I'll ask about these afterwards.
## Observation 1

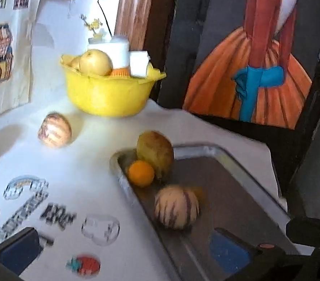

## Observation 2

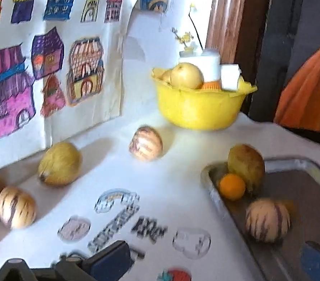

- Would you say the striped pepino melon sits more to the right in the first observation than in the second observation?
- No.
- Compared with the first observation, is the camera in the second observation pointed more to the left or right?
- Left.
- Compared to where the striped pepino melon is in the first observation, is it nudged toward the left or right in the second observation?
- Right.
